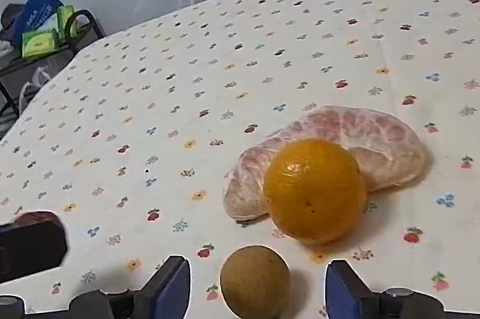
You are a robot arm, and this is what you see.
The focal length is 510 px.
Question: Edge to edge, how wide is the orange @ (315, 185)?
Options: 75 mm | 37 mm
Answer: 37 mm

Question: At what distance from the camera does the orange @ (315, 185) appear?
Options: 176 mm | 72 mm | 113 mm | 276 mm
Answer: 176 mm

Question: Tell me the distance from the camera to the tan round fruit @ (254, 276).
Options: 252 mm | 168 mm | 112 mm | 378 mm
Answer: 168 mm

